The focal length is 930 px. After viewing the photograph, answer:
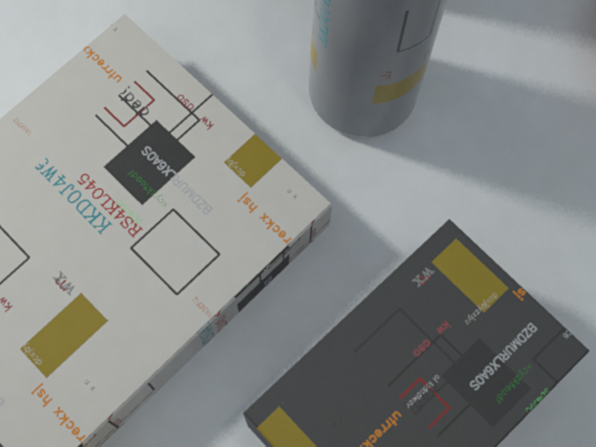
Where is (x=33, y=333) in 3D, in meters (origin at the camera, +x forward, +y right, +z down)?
(0.387, -0.111, 0.046)

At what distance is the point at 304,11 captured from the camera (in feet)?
1.538

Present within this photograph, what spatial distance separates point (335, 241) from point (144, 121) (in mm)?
103

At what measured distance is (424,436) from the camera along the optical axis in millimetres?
355

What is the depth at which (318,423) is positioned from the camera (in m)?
0.356

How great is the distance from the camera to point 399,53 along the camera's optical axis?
0.368m

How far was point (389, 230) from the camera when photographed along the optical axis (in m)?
0.433

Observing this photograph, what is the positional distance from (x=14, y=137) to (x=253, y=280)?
12.7 centimetres

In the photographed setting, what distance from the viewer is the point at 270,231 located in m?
0.402

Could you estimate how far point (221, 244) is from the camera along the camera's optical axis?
40.0 centimetres

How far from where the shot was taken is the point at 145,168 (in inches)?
16.17

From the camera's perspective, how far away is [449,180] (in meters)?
0.441

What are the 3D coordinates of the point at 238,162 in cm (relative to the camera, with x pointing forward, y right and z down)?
(41.2, -2.7, -2.7)

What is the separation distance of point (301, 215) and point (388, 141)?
0.069 meters

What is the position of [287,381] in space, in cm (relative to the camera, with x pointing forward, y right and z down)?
(36.1, -0.4, 6.2)

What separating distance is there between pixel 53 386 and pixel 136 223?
7.7 centimetres
